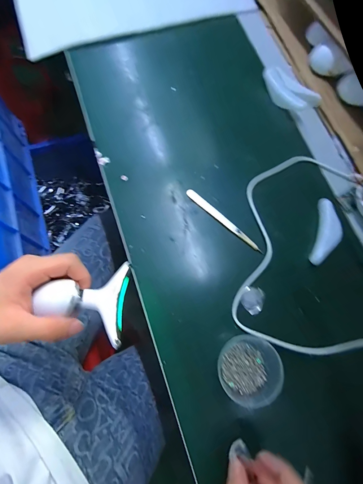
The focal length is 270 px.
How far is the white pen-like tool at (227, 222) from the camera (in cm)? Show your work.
Opposite edges: (186, 190), (261, 252)
Actual size parallel to the image plane: about 13.2 cm
Size in pixels = sqrt((261 - 186)^2 + (252 - 190)^2) = 97 px
Depth = focal length * actual size / size in pixels = 270 * 13.2 / 97 = 36.7 cm
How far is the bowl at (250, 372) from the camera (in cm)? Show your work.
Opposite edges: (249, 335), (249, 409)
Actual size parallel to the image plane: about 8.1 cm
Size in pixels = 409 - 335 = 74 px
Depth = focal length * actual size / size in pixels = 270 * 8.1 / 74 = 29.6 cm
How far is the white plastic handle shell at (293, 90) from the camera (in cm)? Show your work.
Opposite edges: (264, 68), (317, 106)
Actual size parallel to the image plane: about 10.1 cm
Size in pixels = sqrt((317 - 264)^2 + (106 - 68)^2) = 65 px
Depth = focal length * actual size / size in pixels = 270 * 10.1 / 65 = 42.0 cm
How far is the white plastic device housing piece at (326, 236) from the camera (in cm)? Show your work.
Opposite edges: (328, 199), (316, 266)
Actual size parallel to the image plane: about 8.9 cm
Size in pixels = sqrt((328 - 316)^2 + (266 - 199)^2) = 68 px
Depth = focal length * actual size / size in pixels = 270 * 8.9 / 68 = 35.3 cm
